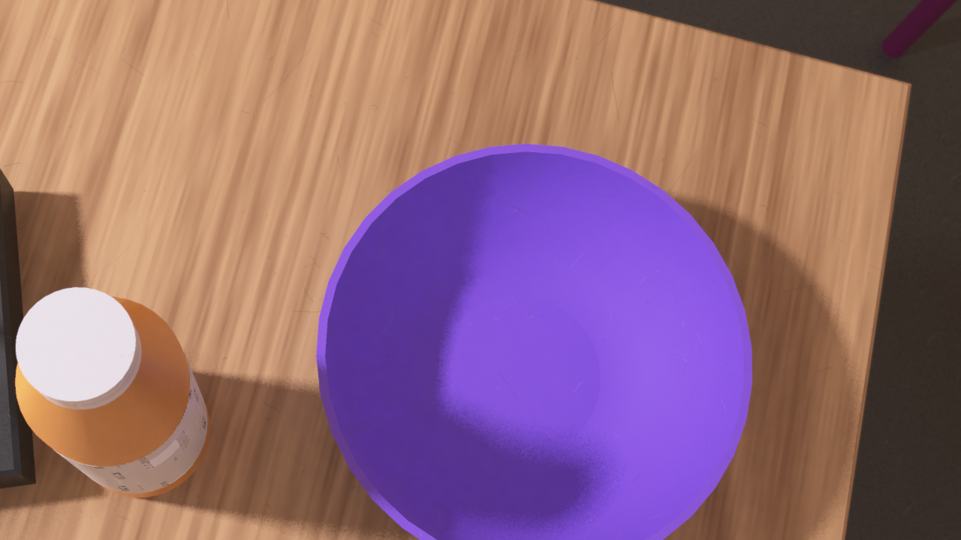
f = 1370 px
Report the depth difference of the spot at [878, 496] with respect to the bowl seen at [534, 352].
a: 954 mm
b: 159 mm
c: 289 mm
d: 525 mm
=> a
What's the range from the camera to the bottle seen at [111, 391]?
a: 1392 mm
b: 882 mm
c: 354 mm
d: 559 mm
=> c
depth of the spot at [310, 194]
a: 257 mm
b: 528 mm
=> b
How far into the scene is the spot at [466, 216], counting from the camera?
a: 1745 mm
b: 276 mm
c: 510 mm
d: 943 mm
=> c
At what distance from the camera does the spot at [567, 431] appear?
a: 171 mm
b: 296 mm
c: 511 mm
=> c
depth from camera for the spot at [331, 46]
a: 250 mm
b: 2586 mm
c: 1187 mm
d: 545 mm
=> d
